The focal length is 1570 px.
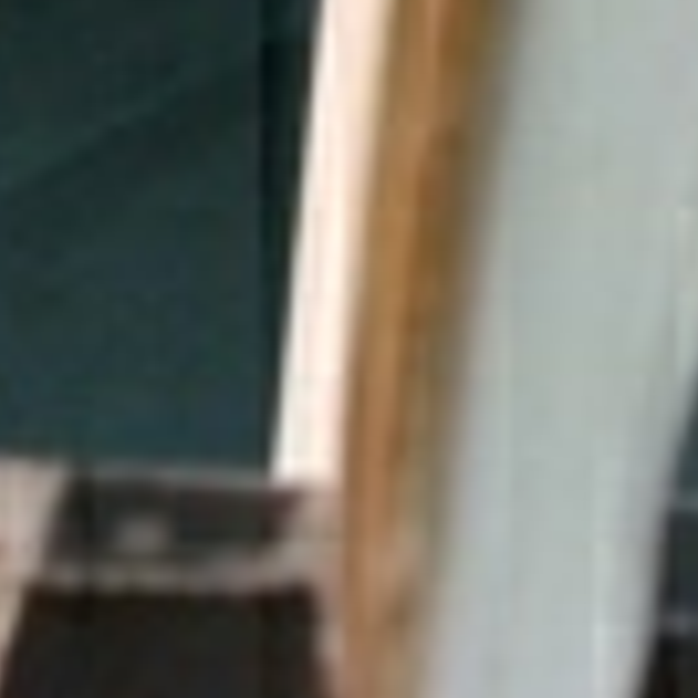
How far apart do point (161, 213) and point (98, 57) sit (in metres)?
0.056

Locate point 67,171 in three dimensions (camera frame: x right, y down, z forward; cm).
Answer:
(-9.6, -6.1, 54.1)

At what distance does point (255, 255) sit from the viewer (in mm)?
543

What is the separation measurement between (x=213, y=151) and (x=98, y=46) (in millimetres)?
50

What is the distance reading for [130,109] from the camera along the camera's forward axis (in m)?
0.527

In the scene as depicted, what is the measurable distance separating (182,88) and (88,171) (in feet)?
0.153

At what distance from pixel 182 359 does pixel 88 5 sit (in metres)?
0.129

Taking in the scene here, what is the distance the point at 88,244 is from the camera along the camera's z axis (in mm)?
553

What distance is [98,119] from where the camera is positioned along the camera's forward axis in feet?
1.742

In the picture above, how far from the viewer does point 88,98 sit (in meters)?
0.528

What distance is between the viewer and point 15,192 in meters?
0.548

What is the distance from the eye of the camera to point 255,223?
0.538m

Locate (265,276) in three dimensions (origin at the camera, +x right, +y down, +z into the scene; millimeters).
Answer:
(-29, -25, 547)

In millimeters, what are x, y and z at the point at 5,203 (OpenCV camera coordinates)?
(-119, -51, 550)

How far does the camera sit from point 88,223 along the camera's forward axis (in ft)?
1.801

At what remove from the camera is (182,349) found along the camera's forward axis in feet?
1.859
